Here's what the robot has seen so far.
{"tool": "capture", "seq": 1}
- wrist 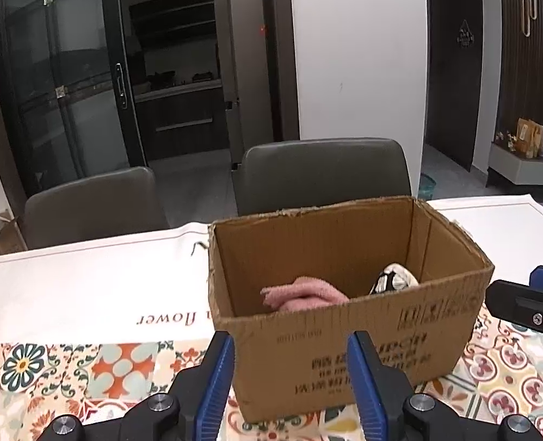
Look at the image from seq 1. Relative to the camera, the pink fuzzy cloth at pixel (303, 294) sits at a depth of thirty-four centimetres.
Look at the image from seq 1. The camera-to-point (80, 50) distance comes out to one hundred twenty-three centimetres.
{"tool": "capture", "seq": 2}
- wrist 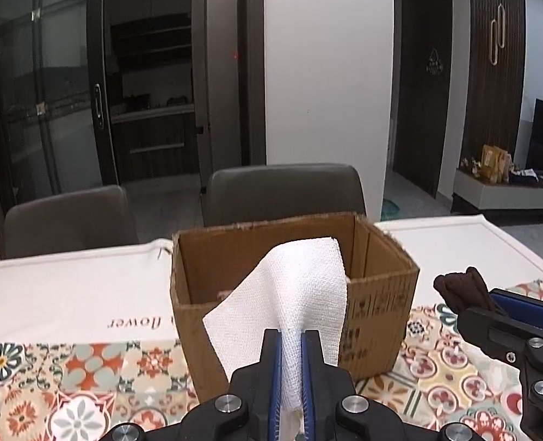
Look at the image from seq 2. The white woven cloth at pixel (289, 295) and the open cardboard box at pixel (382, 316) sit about twenty-one centimetres from each other.
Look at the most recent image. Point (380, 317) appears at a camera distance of thirty centimetres.
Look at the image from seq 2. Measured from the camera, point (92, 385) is thirty-four centimetres away.
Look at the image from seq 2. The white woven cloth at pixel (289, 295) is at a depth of thirteen centimetres.
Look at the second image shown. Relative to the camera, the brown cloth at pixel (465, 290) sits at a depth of fourteen centimetres.
